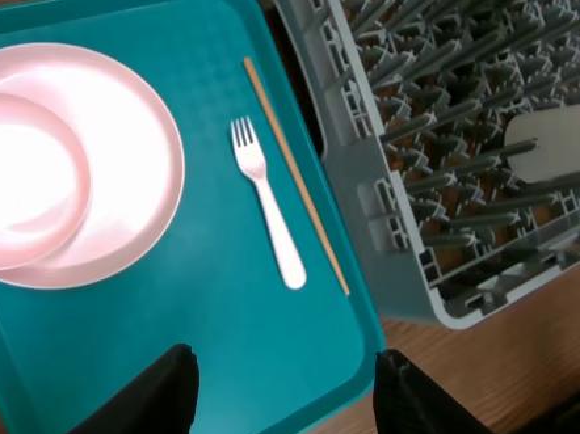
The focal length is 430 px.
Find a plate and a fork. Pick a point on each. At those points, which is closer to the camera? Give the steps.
Plate: pixel (66, 76), depth ≈ 33.5 cm
Fork: pixel (247, 146), depth ≈ 38.2 cm
Comparison: 33.5 < 38.2
Closer: plate
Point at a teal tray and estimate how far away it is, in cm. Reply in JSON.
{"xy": [284, 342], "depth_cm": 38.5}
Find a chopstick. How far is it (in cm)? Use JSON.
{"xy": [247, 62], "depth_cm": 39.2}
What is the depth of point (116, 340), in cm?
34.0
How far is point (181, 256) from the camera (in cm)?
36.2
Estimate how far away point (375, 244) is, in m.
0.366
